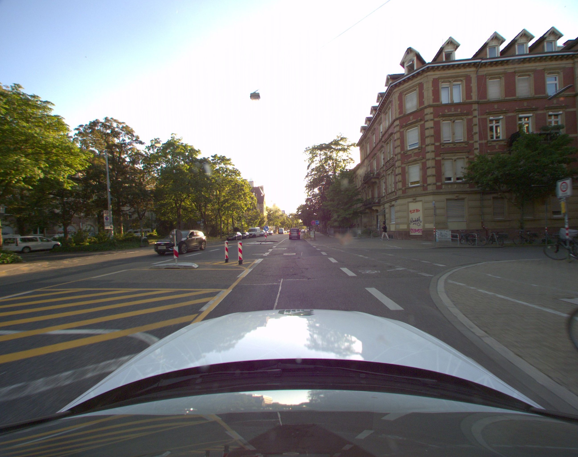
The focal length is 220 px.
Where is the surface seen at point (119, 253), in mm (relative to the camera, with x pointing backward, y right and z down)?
(-18662, -14975, 2198)

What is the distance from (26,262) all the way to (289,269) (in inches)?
738

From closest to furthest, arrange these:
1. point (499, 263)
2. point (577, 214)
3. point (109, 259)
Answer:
point (499, 263) → point (109, 259) → point (577, 214)

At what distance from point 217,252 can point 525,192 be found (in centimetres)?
2254

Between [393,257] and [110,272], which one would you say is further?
[393,257]

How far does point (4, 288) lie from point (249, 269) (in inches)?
291

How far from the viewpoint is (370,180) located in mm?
29984

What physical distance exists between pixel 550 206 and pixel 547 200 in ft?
1.97

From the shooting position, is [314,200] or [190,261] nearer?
[190,261]

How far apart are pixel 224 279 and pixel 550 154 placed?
815 inches

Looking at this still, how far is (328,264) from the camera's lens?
9.31 m

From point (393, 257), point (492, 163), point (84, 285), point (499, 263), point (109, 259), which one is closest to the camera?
point (84, 285)

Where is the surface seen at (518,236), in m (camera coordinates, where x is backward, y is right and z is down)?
(-15.23, 15.89, 0.67)

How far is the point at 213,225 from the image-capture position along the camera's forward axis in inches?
2016

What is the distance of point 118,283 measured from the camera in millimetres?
6486

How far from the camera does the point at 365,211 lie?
3521 cm

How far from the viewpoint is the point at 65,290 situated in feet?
18.8

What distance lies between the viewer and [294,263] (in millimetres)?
9599

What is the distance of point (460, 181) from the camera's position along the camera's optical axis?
1921cm

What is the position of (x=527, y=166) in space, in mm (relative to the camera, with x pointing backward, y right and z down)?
(-13667, 14829, -3784)

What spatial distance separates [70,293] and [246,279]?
4380 mm

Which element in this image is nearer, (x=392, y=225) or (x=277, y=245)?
(x=277, y=245)

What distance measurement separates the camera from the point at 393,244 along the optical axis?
1806 centimetres
